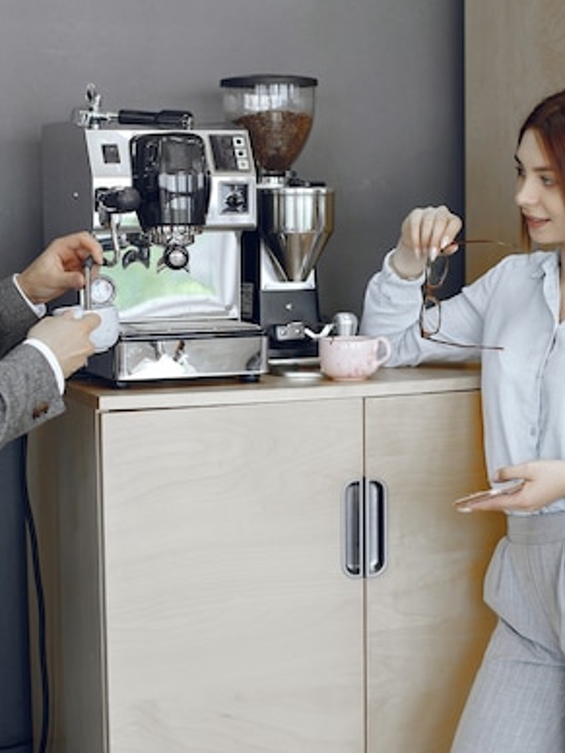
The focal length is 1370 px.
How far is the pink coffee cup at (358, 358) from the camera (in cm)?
223.4
